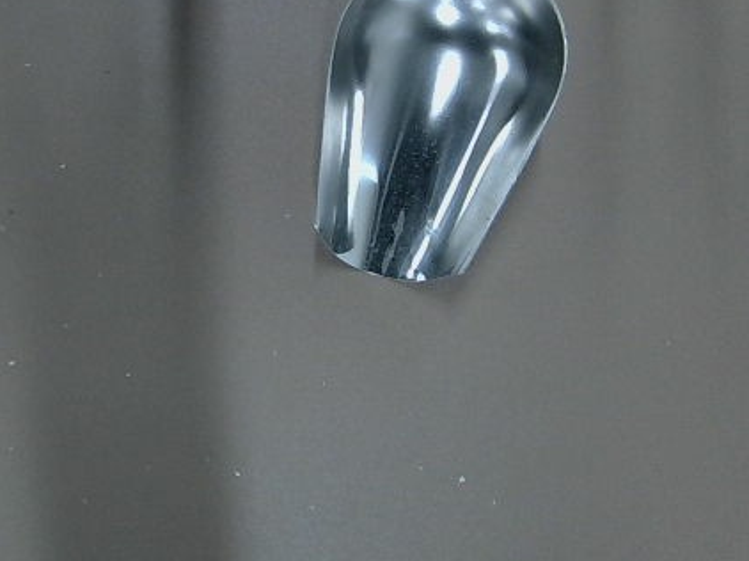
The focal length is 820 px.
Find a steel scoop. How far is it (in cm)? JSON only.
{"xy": [441, 135], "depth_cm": 35.8}
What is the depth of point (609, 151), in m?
0.381
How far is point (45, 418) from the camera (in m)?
0.388
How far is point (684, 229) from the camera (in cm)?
37.8
